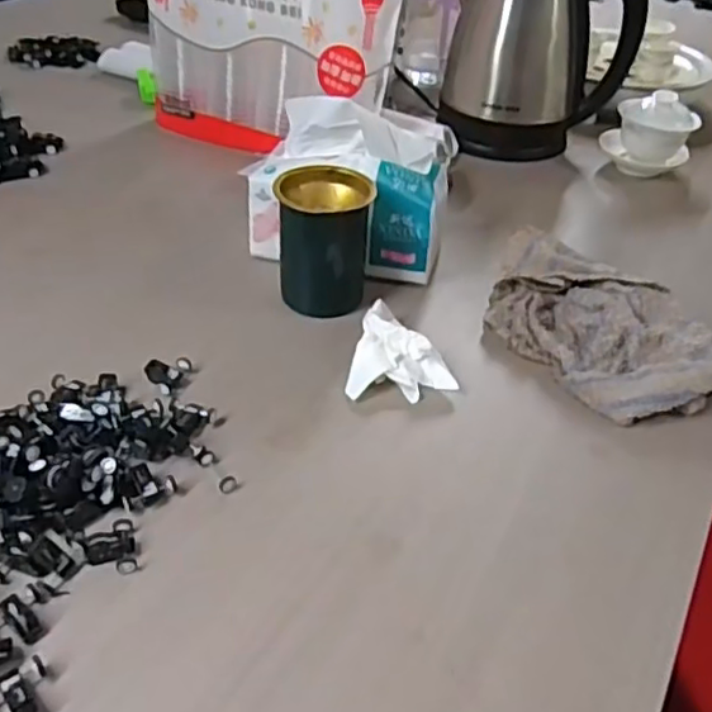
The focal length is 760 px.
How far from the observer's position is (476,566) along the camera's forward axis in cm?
43.9

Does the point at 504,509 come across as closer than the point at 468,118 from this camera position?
Yes

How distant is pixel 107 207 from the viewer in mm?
712

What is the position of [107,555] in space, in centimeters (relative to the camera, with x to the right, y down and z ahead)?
(-13.8, 11.1, 42.8)

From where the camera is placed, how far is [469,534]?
1.497 ft

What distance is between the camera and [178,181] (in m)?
0.756

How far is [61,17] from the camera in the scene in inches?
46.35

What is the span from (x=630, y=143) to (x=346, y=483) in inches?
22.65

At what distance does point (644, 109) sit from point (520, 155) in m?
0.143

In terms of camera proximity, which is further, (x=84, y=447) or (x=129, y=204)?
(x=129, y=204)

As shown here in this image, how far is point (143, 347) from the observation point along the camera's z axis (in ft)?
1.868

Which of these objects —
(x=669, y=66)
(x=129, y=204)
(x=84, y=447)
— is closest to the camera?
(x=84, y=447)

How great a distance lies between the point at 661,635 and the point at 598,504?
0.092 m

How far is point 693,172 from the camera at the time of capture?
0.861 meters

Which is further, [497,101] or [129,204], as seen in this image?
[497,101]

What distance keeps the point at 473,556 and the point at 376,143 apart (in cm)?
34.2

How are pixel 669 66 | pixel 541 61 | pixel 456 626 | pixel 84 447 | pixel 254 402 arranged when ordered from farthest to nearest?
pixel 669 66
pixel 541 61
pixel 254 402
pixel 84 447
pixel 456 626

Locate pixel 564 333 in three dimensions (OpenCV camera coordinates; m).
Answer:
(0.161, -0.017, 0.582)

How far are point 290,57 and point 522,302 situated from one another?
0.383 meters

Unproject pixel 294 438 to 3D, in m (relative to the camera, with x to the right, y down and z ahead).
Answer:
(-0.041, 0.055, 0.510)

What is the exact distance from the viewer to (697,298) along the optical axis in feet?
2.225

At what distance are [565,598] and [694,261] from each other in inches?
17.02

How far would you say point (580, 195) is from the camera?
82.3 cm
